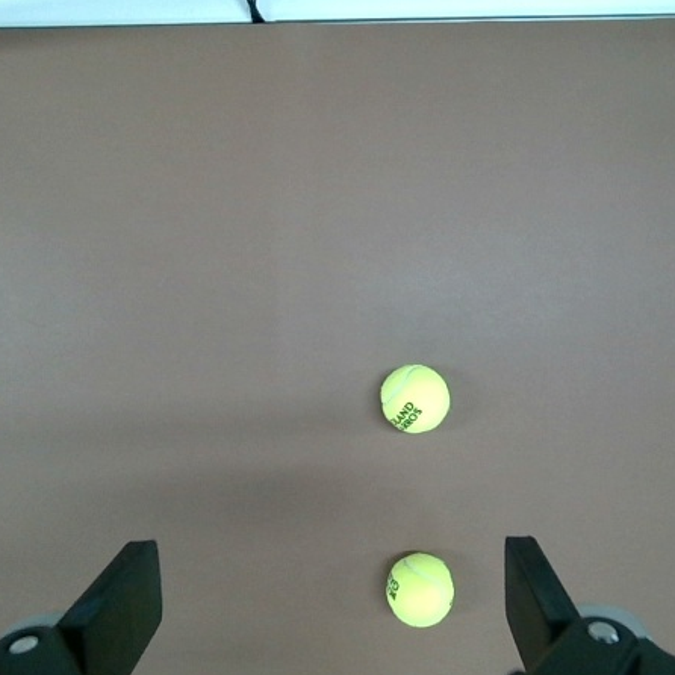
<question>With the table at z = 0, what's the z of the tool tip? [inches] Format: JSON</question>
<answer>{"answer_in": 17.7}</answer>
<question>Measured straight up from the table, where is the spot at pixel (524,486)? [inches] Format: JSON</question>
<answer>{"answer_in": 0.0}</answer>
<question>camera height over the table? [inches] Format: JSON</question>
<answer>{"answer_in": 24.2}</answer>
